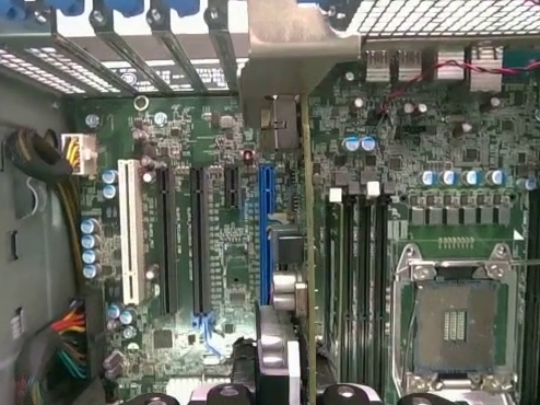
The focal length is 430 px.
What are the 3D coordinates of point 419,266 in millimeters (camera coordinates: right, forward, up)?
(90, 261, -39)

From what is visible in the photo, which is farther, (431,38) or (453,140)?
(453,140)

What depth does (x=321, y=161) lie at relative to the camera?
0.263m

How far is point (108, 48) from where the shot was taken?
173mm

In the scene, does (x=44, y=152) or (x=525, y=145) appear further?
(x=525, y=145)

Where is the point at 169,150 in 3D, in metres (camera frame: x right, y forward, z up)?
(-0.061, 0.261, 0.031)

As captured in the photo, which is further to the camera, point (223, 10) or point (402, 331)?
point (402, 331)

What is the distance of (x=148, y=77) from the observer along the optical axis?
218 millimetres

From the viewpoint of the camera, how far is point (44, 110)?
0.236m

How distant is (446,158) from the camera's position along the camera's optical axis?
26.4 centimetres

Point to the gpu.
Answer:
(284, 284)

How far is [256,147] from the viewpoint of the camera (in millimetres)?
262

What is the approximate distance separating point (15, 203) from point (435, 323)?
247 mm

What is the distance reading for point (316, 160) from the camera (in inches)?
10.35

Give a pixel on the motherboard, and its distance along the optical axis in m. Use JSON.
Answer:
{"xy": [203, 152], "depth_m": 0.262}

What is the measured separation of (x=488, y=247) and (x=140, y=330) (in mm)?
221

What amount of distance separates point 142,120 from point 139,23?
11.1cm

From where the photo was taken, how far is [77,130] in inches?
10.22

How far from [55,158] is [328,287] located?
0.173 meters
